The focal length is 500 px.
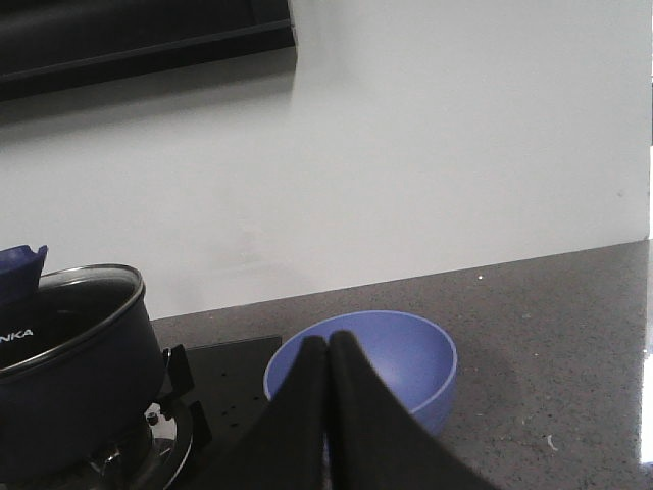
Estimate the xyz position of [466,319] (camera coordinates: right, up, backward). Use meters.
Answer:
(0.148, -0.092, -0.545)

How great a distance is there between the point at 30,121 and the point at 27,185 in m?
0.08

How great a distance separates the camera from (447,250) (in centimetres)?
65.7

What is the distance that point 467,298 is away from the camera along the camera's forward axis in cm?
58.5

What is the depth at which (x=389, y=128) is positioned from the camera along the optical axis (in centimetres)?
61.2

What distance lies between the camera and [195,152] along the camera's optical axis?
604mm

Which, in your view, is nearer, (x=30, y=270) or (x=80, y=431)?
(x=80, y=431)

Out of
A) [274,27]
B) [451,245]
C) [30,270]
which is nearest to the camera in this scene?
[30,270]

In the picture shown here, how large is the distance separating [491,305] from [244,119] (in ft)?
1.18

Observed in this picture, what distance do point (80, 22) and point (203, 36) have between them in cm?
12.5

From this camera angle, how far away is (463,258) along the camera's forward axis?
657 millimetres

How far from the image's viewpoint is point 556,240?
643 millimetres

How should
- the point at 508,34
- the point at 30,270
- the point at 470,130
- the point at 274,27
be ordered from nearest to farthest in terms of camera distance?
the point at 30,270 < the point at 274,27 < the point at 508,34 < the point at 470,130

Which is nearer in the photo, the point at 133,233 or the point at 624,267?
the point at 624,267

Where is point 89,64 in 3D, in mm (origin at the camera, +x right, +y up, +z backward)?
(-243, 171, -508)

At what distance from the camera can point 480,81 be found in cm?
58.3

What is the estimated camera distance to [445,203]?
0.64 metres

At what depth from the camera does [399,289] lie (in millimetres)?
636

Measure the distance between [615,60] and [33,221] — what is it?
71.4 cm

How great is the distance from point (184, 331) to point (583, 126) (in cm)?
54.4

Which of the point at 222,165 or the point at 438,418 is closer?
the point at 438,418

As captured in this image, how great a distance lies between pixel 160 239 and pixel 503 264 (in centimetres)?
44.2

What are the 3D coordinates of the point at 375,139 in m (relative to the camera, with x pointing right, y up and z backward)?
(0.056, 0.117, -0.616)
